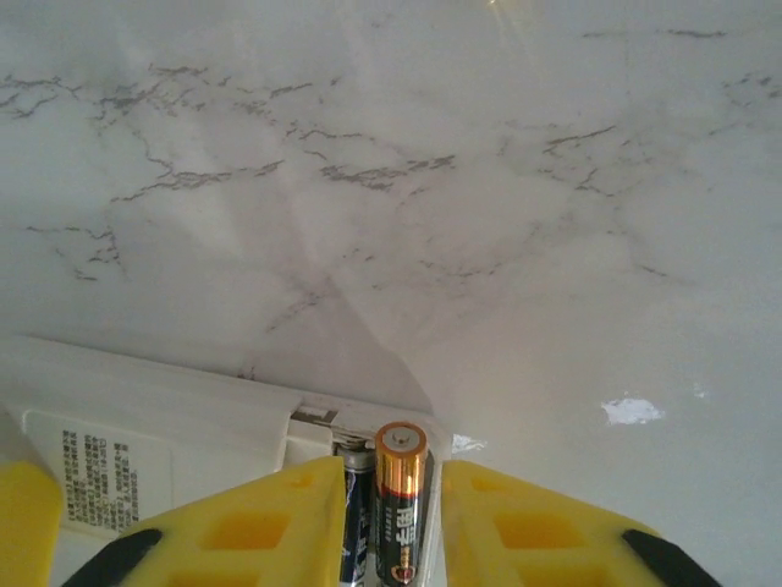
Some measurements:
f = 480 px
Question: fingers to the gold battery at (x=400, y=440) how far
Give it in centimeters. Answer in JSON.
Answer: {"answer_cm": 0.8}

